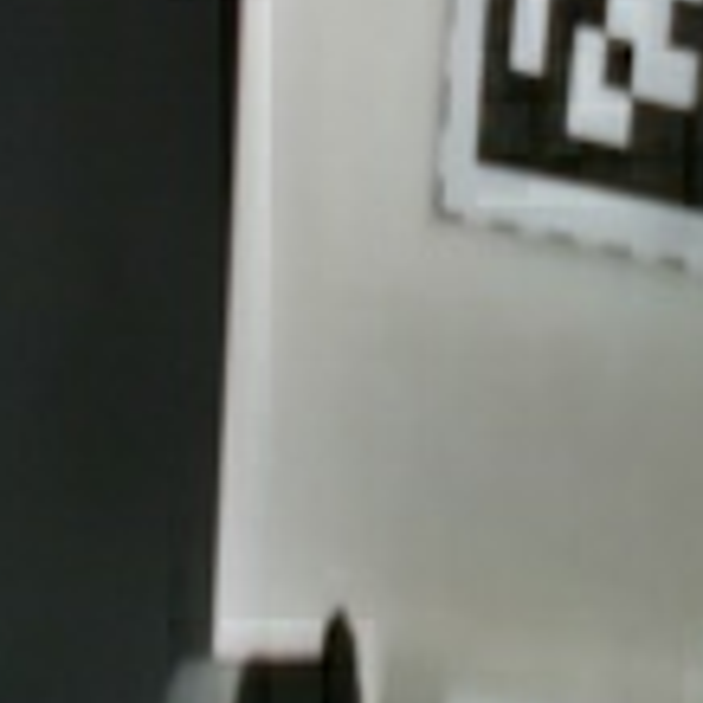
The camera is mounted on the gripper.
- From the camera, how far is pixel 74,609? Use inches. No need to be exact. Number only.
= 7
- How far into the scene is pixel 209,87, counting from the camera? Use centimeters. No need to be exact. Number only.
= 16
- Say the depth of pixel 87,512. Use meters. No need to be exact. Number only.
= 0.18
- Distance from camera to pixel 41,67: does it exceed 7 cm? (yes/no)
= yes
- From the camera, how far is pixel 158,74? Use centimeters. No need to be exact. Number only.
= 16
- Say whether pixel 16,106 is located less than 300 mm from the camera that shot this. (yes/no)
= yes
